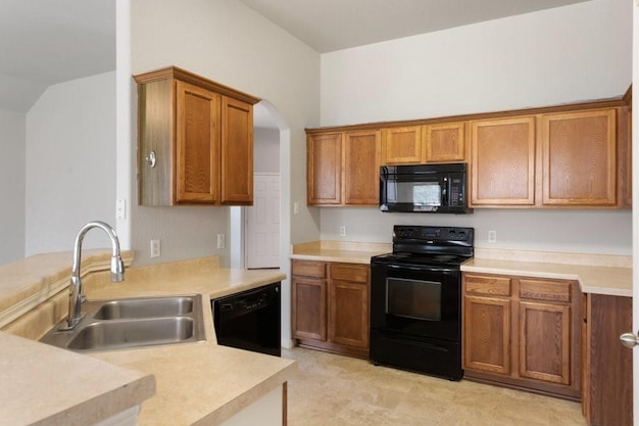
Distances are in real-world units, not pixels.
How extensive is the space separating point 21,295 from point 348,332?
2.86 meters

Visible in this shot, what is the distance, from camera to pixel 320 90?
469 cm

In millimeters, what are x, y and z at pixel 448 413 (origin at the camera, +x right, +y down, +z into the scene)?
(856, 1327, 2807)

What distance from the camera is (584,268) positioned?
3263 mm

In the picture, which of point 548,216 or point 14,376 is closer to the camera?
point 14,376

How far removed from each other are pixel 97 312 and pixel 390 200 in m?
2.62

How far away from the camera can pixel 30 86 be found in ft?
18.2

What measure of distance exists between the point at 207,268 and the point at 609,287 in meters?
2.62

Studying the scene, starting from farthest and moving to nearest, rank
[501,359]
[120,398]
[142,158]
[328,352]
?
[328,352], [501,359], [142,158], [120,398]

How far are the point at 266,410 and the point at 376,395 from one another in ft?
6.67

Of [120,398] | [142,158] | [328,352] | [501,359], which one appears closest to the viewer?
[120,398]

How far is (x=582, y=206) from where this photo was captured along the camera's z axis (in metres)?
3.16

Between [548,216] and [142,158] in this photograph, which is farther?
[548,216]

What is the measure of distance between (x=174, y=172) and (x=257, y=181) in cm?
524

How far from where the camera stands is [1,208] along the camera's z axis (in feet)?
18.4

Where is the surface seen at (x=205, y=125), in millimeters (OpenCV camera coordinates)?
(-738, -569, 2734)

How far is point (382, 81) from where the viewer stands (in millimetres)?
4345

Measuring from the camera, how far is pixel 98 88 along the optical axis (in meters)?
5.27

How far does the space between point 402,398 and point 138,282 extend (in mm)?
1973

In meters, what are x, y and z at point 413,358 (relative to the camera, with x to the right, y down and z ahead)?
(0.77, 1.18, 3.43)

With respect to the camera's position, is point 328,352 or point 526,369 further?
point 328,352

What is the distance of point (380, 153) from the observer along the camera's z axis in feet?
13.0

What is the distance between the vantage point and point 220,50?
333 cm
